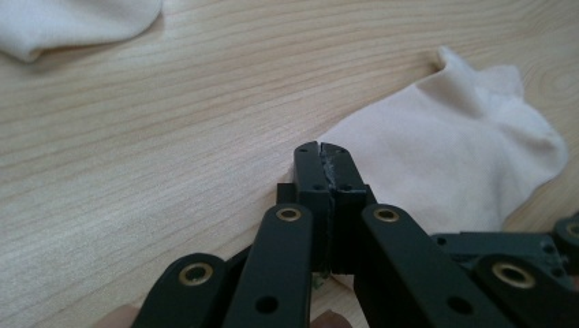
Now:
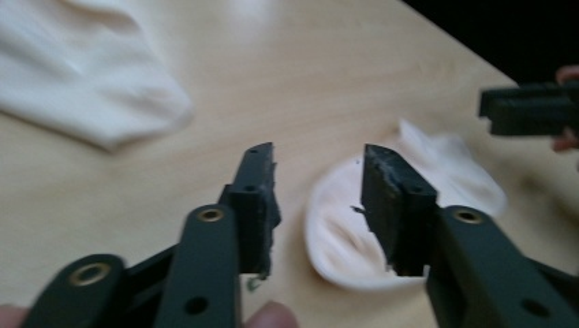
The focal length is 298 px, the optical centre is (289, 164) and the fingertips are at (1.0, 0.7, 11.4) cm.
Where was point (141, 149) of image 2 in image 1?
[79, 61]
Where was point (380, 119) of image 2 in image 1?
[424, 42]
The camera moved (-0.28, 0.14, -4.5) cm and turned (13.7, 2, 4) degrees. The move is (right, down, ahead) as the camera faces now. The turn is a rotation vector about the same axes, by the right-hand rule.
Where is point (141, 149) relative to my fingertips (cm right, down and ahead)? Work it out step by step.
Match in image 1: (79, 61)
Lens distortion: small
Corrected for the turn = (79, 61) rotated by (-13.7, -2, -4) degrees = (69, 149)
Disparity in x = 69 - 141 = -72 px
Pixels from centre = 69 - 289 = -220 px
Depth = (focal length * move right - pixels from centre * move ahead) / disparity = (298 * (-0.28) - (-220) * (-4.5)) / (-72) = (-83.44 - 990) / (-72) = -1073.44 / (-72) = 14.9 cm
Right of the camera = (x - centre x) * depth / focal length = (141 - 289) * 14.9 / 298 = -7.4 cm
Down from the camera = (y - centre y) * depth / focal length = (149 - 164) * 14.9 / 298 = -0.8 cm
From the fingertips = (right, down, depth) - fingertips = (-7.4, -0.8, 14.9) - (1.0, 0.7, 11.4) = (-8.4, -1.5, 3.5) cm
Is that point where the fingertips would close? no
